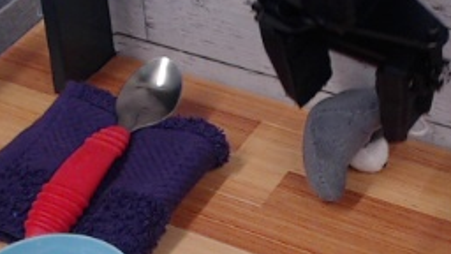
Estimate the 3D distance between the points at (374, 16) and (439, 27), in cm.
2.8
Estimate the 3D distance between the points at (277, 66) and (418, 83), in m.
0.07
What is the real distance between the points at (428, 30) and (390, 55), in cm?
2.6
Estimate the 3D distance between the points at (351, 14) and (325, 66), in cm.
8.0
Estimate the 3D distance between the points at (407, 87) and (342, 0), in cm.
4.6
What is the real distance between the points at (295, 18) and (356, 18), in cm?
4.5
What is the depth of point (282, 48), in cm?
48.3
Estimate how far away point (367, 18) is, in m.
0.45
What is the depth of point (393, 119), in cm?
47.2
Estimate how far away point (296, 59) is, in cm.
49.5
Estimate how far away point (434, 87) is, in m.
0.45
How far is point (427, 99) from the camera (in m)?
0.49
